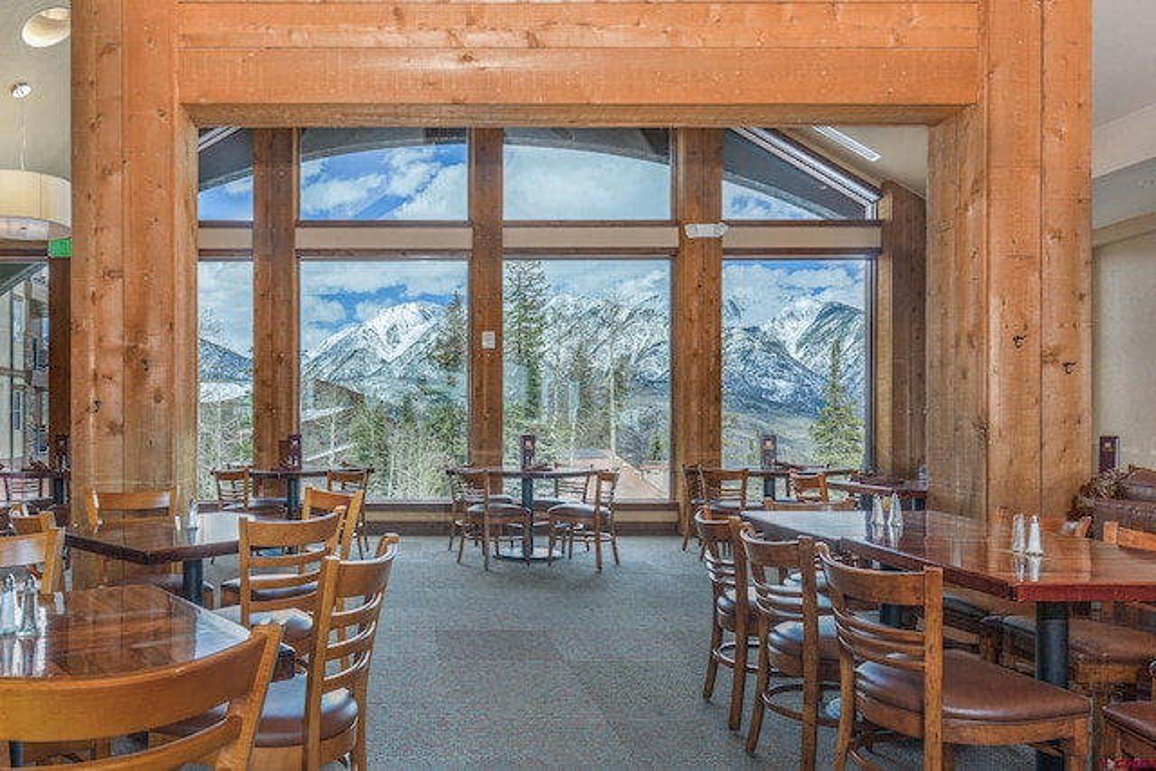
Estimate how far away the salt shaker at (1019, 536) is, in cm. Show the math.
Edge pixels: (1021, 513), (1017, 553)
Actual size ≈ 14.1 cm
Size in the image = √((1021 − 1017)² + (553 − 513)²) = 40 px
Focal length ≈ 810 px
Depth = focal length × actual size / size in the image = 810 × 14.1 / 40 = 285.5 cm
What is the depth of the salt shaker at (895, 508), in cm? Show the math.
Edge pixels: (897, 493), (893, 527)
Actual size ≈ 14.1 cm
Size in the image = √((897 − 893)² + (527 − 493)²) = 34 px
Depth = focal length × actual size / size in the image = 810 × 14.1 / 34 = 335.9 cm
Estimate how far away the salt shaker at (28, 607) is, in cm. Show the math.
Edge pixels: (33, 577), (27, 637)
Actual size ≈ 14.0 cm
Size in the image = √((33 − 27)² + (637 − 577)²) = 60 px
Depth = focal length × actual size / size in the image = 810 × 14.0 / 60 = 189.0 cm
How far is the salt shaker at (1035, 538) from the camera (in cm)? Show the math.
Edge pixels: (1034, 514), (1034, 556)
Actual size ≈ 13.9 cm
Size in the image = 556 − 514 = 42 px
Depth = focal length × actual size / size in the image = 810 × 13.9 / 42 = 268.1 cm
